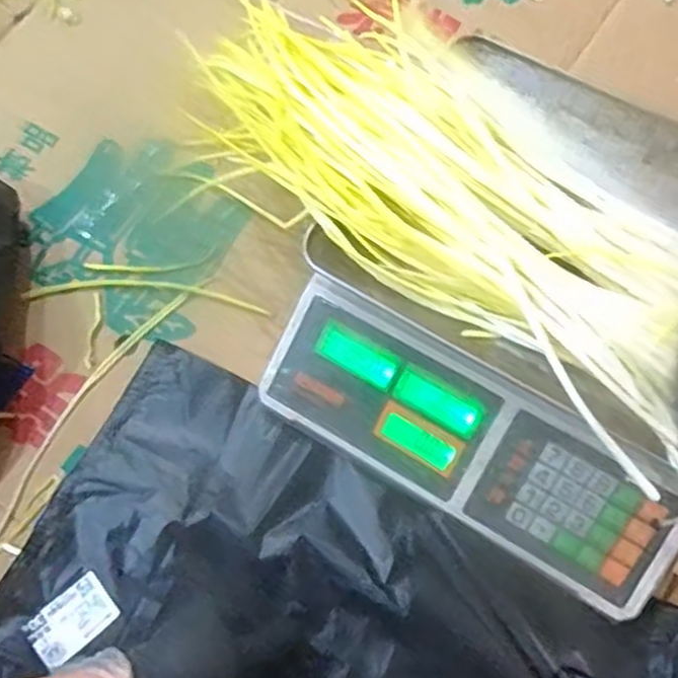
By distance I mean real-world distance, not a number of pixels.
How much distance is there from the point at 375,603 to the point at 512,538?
0.11 metres

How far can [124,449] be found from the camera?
58.1 cm

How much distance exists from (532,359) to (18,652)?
411mm

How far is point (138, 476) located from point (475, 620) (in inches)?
10.71

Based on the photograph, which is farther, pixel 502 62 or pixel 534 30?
pixel 534 30

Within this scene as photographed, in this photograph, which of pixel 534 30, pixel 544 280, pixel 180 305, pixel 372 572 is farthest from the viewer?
pixel 534 30

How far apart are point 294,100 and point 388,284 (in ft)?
0.47

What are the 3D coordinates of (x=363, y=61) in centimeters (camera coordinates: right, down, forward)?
(1.9, -21.2, 57.0)

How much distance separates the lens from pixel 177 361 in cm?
60.7

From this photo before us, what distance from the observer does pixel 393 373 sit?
0.55 meters

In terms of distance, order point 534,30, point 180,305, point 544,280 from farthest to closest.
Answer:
point 534,30 → point 180,305 → point 544,280

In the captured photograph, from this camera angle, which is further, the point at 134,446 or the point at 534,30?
the point at 534,30

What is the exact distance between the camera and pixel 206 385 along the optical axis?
604 millimetres

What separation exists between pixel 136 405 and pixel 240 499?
0.11m

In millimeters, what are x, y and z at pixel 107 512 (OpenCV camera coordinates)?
(-173, 130, 561)

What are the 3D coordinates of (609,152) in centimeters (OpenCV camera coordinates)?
(20.3, -14.0, 55.7)

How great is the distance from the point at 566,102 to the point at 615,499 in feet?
0.98

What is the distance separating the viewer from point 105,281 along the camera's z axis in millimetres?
638

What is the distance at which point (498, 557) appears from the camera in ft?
1.75

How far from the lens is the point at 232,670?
1.717 ft

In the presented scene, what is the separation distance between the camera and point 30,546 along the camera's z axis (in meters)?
0.55

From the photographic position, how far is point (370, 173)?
517mm

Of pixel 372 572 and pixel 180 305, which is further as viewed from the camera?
pixel 180 305
